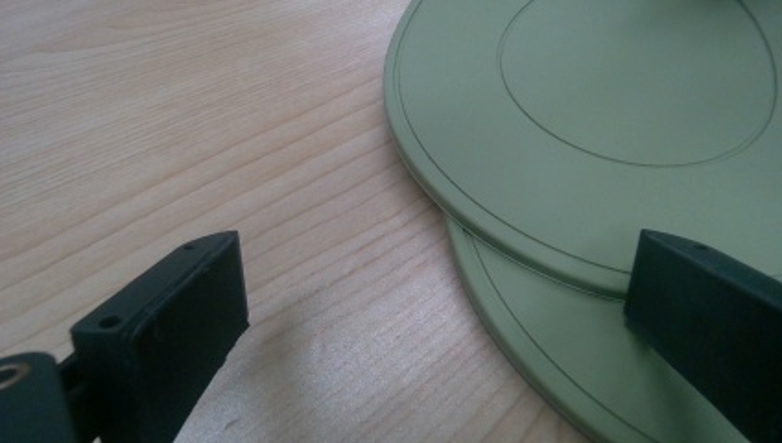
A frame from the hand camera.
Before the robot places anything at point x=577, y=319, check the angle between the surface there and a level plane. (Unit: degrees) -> 3
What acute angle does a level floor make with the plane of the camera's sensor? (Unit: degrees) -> 30
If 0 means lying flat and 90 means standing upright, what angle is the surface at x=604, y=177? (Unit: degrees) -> 2
